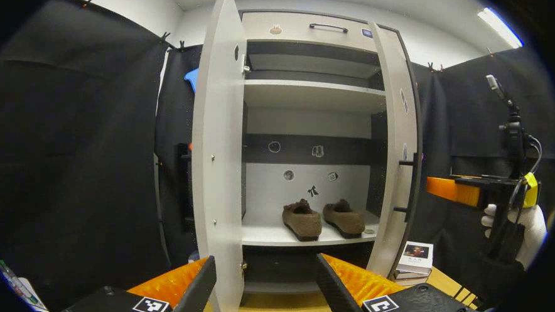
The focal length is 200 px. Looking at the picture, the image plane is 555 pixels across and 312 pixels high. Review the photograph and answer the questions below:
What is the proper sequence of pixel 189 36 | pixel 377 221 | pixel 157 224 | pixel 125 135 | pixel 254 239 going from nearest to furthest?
1. pixel 254 239
2. pixel 377 221
3. pixel 125 135
4. pixel 157 224
5. pixel 189 36

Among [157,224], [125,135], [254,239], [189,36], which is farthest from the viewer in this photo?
[189,36]

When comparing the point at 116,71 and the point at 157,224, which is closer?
the point at 116,71

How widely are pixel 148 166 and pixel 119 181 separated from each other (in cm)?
22.3

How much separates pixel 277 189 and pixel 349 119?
0.421 metres

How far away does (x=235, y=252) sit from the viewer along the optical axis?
38.6cm

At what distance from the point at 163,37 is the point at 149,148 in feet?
2.481

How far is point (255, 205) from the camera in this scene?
73.3 cm

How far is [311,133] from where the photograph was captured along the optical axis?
2.431ft

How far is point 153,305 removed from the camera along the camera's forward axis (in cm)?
5.4

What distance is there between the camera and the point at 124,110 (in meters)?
0.706

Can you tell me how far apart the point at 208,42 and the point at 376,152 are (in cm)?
70.0

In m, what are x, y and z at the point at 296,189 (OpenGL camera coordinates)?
(0.073, -0.141, -0.739)

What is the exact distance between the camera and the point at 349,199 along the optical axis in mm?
751

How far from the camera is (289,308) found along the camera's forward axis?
1.543 ft

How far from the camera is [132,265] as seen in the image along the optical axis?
66.6 cm

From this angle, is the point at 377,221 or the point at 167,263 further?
the point at 167,263

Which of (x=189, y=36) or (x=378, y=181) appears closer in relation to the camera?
(x=378, y=181)

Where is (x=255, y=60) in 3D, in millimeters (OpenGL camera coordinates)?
(-71, 374, -616)

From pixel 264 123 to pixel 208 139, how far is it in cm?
51.4

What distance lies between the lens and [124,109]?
70.3 cm

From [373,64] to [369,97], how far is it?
0.182 metres

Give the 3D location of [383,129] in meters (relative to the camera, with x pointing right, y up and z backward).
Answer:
(0.385, 0.117, -0.654)
